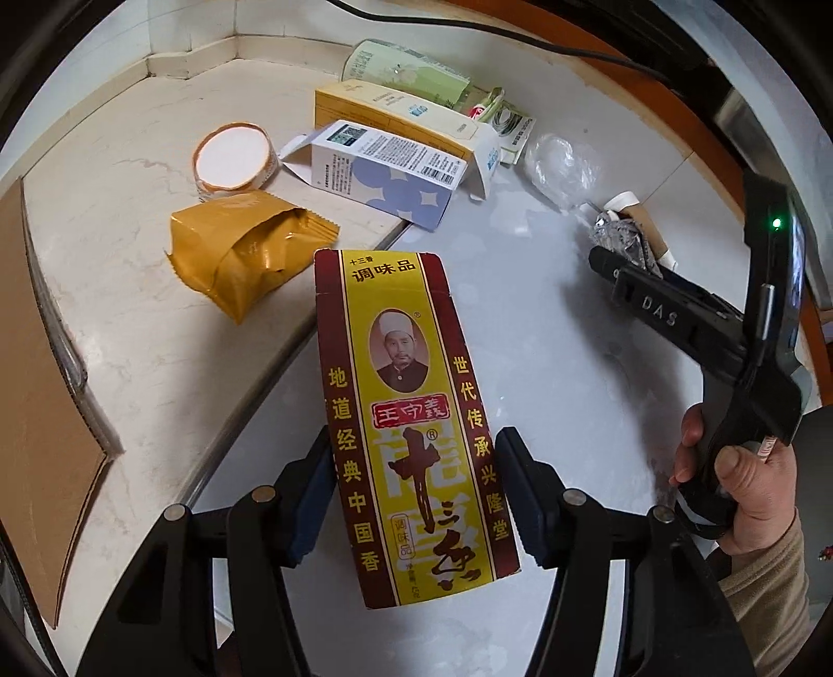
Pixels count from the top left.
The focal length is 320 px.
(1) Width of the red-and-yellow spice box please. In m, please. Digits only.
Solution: 0.056
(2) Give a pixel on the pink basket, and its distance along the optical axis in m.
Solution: No pink basket in view.
